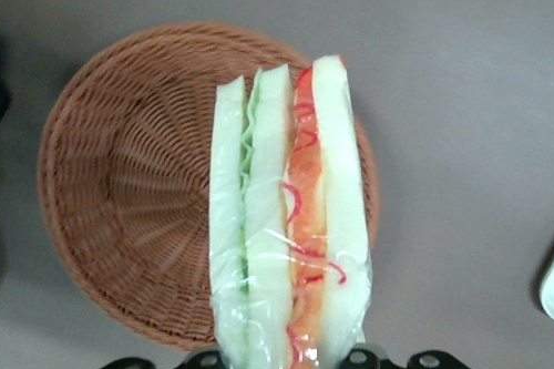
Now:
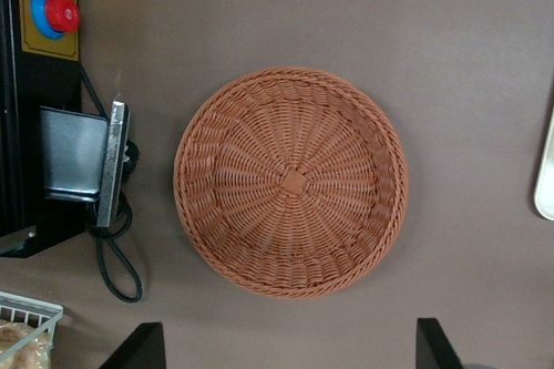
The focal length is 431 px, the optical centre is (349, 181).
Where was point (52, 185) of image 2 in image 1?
out of view
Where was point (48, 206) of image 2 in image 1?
out of view
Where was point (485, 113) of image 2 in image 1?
[506, 158]
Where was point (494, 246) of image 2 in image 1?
[471, 332]
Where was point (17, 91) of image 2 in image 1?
out of view
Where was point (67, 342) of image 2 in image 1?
out of view
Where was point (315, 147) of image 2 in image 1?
hidden
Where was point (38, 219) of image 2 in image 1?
out of view
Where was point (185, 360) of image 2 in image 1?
out of view
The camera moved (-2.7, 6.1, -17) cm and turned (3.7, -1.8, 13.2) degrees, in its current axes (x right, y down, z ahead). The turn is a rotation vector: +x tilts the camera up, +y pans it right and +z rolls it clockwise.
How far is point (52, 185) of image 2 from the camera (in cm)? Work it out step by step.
Match in image 1: out of view, so can't triangulate
Estimated depth ≈ 53.0 cm
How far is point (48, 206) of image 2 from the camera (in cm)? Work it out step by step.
Match in image 1: out of view, so can't triangulate
Estimated depth ≈ 52.2 cm
